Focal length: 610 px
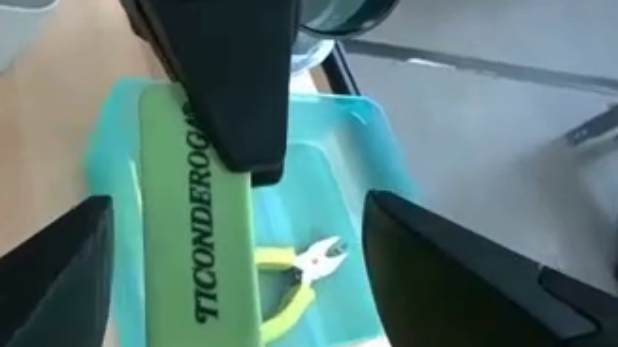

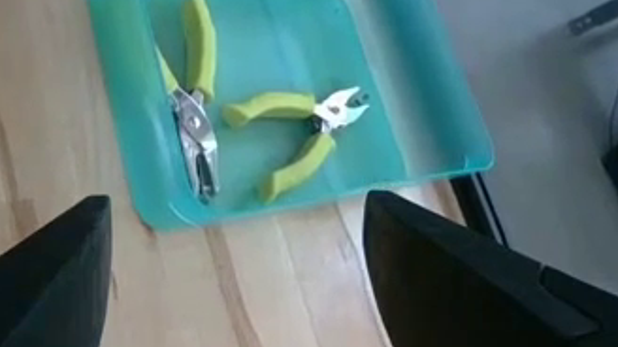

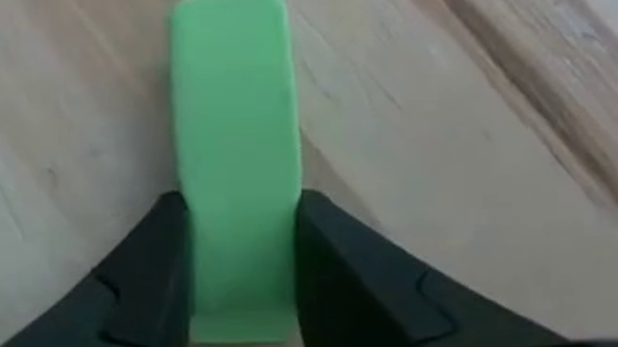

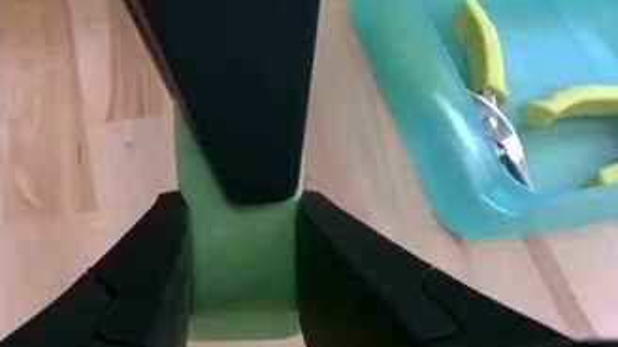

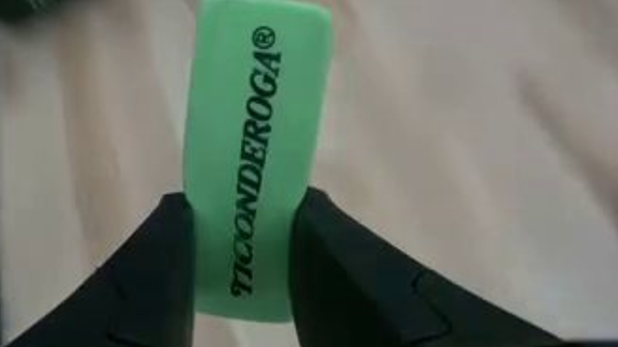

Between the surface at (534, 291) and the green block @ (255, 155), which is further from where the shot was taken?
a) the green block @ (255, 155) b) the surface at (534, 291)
b

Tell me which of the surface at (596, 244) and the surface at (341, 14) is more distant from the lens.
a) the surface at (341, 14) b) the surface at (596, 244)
a

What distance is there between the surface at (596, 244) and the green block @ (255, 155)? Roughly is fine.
0.2 meters

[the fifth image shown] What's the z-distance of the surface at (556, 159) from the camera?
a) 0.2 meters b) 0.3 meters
b

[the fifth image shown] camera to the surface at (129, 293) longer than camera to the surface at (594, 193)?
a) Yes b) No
b

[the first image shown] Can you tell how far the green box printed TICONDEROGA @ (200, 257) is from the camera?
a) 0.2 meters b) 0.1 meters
b

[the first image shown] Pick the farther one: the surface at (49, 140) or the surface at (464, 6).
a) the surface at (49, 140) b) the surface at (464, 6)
b

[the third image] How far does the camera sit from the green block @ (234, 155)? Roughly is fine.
0.1 meters

